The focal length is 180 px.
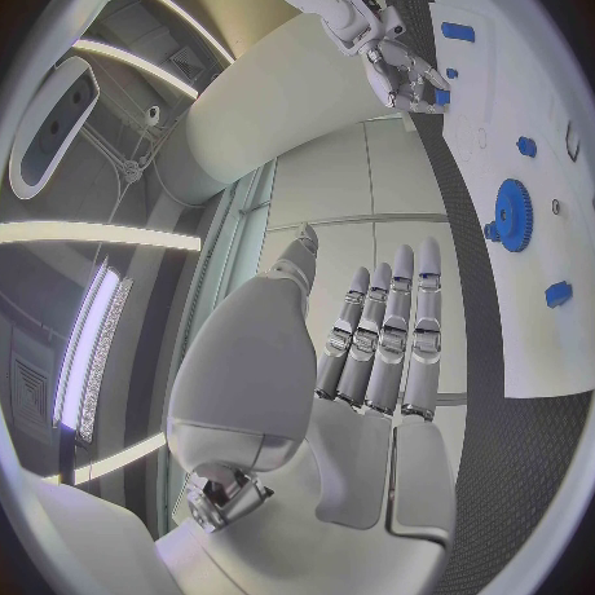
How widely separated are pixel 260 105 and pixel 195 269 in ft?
4.13

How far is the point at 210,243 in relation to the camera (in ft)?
5.47

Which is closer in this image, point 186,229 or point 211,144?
point 211,144

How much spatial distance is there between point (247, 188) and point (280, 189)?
87.2cm

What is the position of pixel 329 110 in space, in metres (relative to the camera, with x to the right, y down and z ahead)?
(0.215, -1.026, 0.930)

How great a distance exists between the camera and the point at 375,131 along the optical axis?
110.3 centimetres

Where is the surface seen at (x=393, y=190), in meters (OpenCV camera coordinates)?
(0.622, -0.554, 0.952)

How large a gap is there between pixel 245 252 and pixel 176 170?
989mm

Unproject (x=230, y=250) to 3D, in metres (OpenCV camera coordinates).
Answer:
(-0.760, -0.431, 1.885)

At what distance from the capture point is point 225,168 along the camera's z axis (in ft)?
4.49

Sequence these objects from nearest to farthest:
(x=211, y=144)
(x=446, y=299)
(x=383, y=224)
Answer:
1. (x=446, y=299)
2. (x=383, y=224)
3. (x=211, y=144)

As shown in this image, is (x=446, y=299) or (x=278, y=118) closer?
(x=446, y=299)

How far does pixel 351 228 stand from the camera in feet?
3.42

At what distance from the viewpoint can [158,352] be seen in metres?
1.44

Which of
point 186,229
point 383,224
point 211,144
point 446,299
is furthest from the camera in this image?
point 186,229

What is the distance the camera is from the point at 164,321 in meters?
1.51

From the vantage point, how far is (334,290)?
1.01 meters

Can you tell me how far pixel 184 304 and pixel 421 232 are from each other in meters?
1.91

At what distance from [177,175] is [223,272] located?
94.6cm

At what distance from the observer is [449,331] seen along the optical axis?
697mm

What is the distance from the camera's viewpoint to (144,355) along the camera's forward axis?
132.2 cm

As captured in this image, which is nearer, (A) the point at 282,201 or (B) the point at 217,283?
(A) the point at 282,201

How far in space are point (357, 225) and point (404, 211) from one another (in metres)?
0.30
